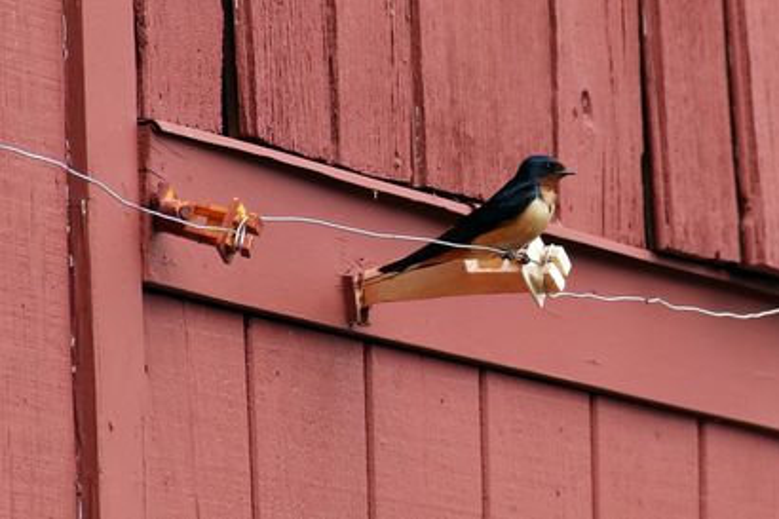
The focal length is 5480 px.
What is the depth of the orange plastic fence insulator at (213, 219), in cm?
910.2
